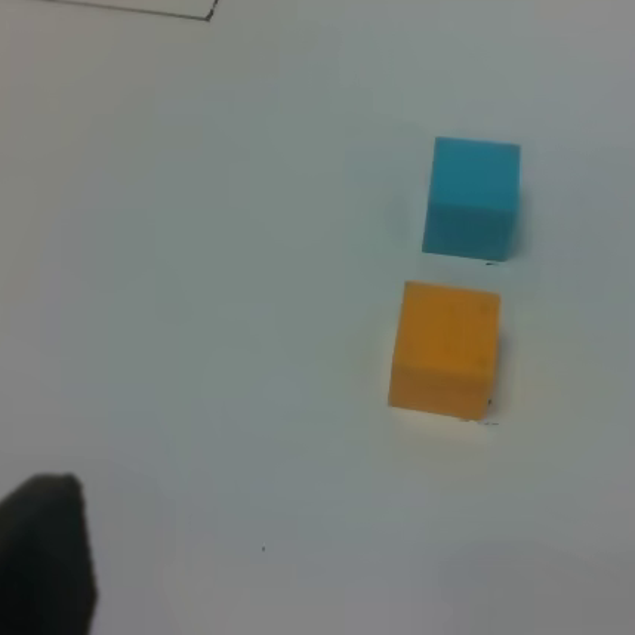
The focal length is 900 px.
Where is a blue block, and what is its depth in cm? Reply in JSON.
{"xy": [474, 176], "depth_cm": 39.9}
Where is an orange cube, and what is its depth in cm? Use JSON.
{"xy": [449, 332], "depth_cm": 35.4}
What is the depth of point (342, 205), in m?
0.44
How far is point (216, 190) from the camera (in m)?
0.45
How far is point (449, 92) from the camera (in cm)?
49.8
